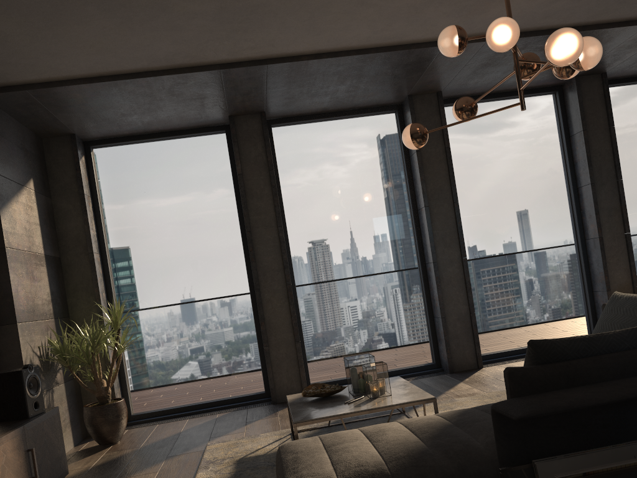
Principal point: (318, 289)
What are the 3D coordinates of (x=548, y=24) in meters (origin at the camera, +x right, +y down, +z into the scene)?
(1.98, -2.27, 4.71)

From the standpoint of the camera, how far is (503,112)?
628 centimetres

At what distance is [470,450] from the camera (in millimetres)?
2306

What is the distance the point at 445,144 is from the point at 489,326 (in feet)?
6.85

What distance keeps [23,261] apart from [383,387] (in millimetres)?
3168

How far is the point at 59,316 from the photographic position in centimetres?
522

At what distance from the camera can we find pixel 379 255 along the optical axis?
611cm

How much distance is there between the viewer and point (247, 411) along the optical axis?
5.53 metres

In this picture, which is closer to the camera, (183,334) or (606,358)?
(606,358)

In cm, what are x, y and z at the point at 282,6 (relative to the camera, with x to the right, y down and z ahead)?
(-25, -193, 374)

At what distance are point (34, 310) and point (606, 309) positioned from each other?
177 inches

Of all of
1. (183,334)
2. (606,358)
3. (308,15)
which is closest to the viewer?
(606,358)

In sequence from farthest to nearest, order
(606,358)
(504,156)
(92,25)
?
(504,156), (92,25), (606,358)

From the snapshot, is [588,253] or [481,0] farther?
[588,253]

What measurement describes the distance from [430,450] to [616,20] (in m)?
4.48

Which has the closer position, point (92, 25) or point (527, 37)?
point (92, 25)

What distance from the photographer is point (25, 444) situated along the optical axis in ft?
11.2

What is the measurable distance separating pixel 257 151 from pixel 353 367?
2.82 m

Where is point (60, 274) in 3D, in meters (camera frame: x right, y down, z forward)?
(-2.55, -0.15, 5.43)

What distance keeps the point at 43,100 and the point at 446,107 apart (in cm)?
411

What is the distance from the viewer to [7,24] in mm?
3457

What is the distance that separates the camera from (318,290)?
6035 millimetres

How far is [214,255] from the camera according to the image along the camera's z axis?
233 inches
